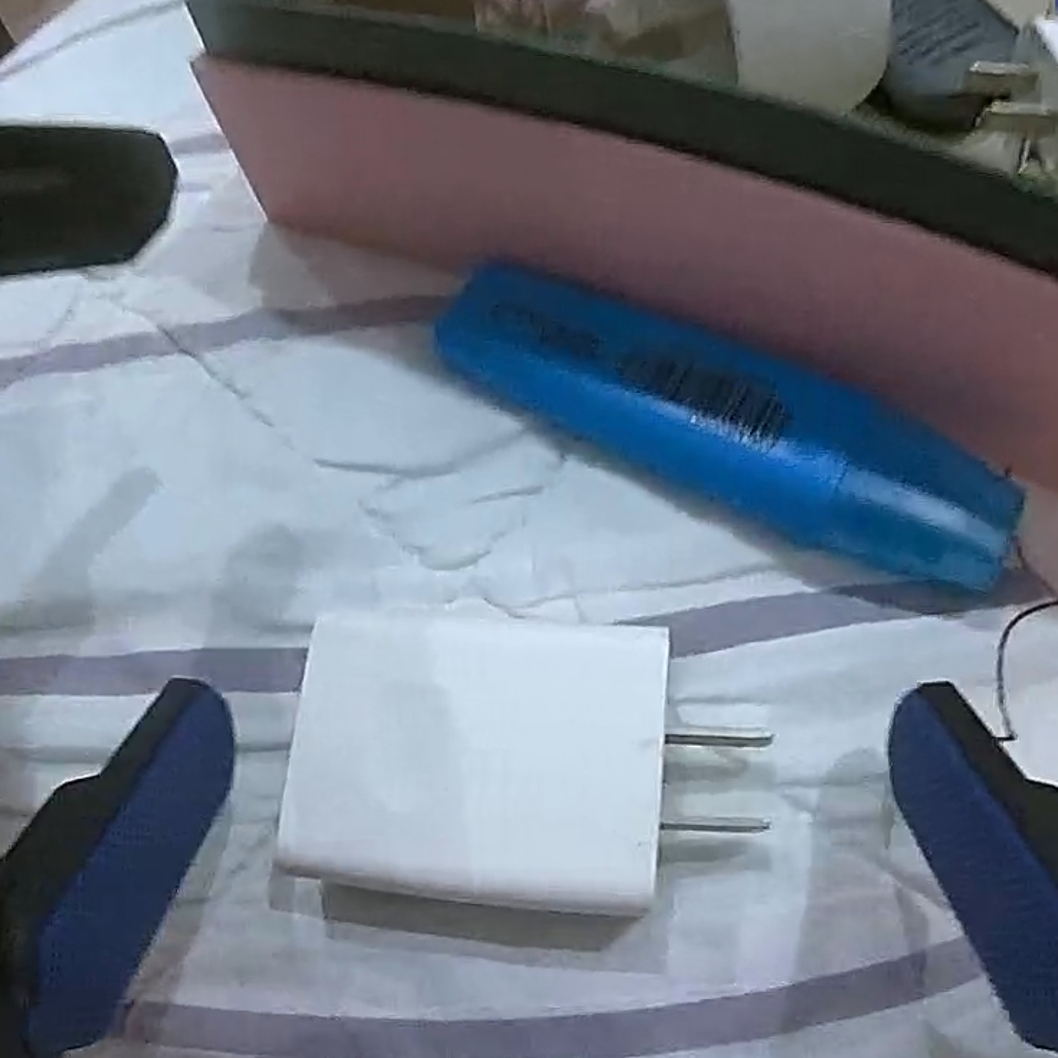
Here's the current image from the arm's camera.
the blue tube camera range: 5.4 inches
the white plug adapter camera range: 4.3 inches
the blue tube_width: 1.0 inches
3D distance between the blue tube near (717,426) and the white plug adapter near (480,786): 2.6 inches
